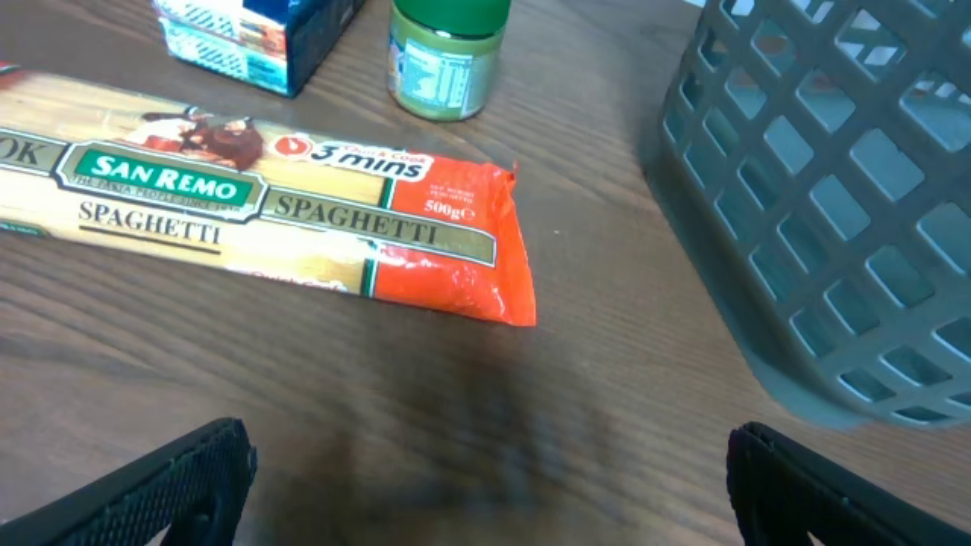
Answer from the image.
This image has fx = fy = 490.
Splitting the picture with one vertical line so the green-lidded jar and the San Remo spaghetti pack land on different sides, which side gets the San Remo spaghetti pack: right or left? left
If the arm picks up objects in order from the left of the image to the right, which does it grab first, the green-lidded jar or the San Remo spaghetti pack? the San Remo spaghetti pack
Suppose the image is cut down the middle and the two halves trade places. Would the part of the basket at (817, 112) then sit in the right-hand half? no
